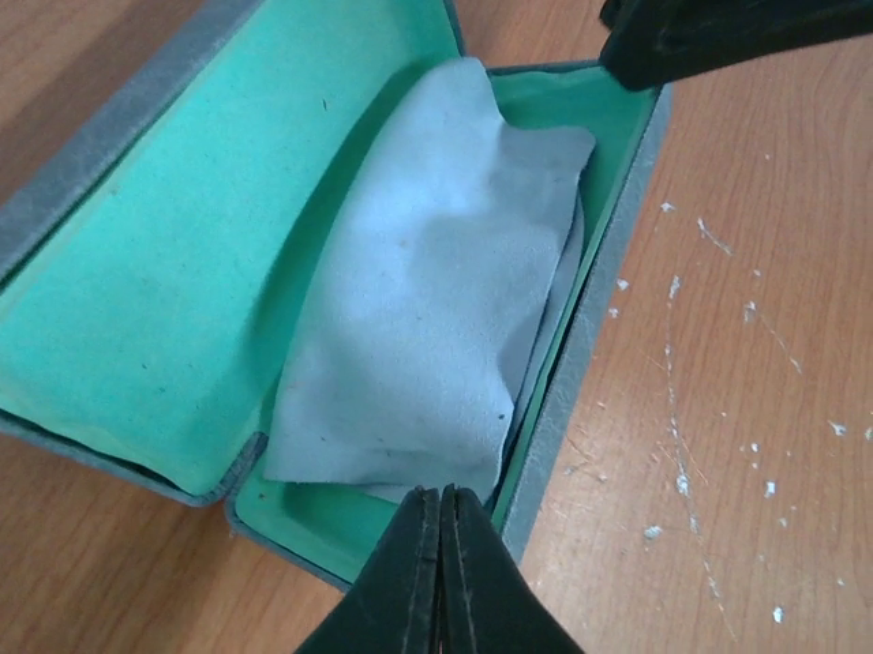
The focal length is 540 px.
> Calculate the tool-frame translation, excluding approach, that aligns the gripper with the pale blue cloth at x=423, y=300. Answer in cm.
Left: 0.4 centimetres / up: 2.5 centimetres
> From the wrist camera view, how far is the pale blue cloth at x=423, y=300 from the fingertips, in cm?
About 5.2 centimetres
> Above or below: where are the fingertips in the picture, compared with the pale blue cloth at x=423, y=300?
Below
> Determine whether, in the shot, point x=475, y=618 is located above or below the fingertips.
Below
